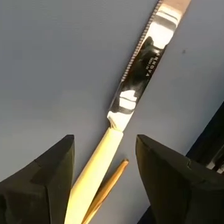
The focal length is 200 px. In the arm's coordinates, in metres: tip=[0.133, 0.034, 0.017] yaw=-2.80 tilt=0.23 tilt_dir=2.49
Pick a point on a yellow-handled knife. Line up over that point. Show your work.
Yellow-handled knife: at (132, 103)
Where the gripper would land: (100, 113)
Error right in the picture: about 0.021 m
Error up in the picture: about 0.007 m
Picture right, in the arm's axes = (cos(yaw), sin(yaw)) = (cos(-2.80), sin(-2.80)) = (-0.942, -0.335)
Picture up, in the arm's axes = (-sin(yaw), cos(yaw)) = (0.335, -0.942)
Move = error right * picture right + error up * picture up = 0.021 * (-0.942, -0.335) + 0.007 * (0.335, -0.942) = (-0.017, -0.014) m
Goal = tip + move = (0.133, 0.034) + (-0.017, -0.014) = (0.116, 0.020) m
Distance to move = sqrt((-0.017)^2 + (-0.014)^2) = 0.022 m
Lined up before moving (within 0.02 m)? 0.022 >= 0.02, so no
